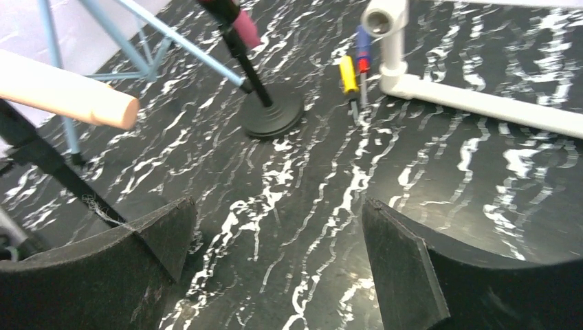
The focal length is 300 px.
Distance from the jaw tips to the beige microphone at 39,86 along the approach axis?
Answer:
Around 9.5cm
How far does the black holder at 270,113 lie from the point of view of this shot?
Answer:
Around 46.9cm
Right or left: which way to slide the gripper toward the beige microphone at 39,86?
Answer:
Left
Left of the end effector or right of it, where's the black holder at 270,113?
Answer:
Left
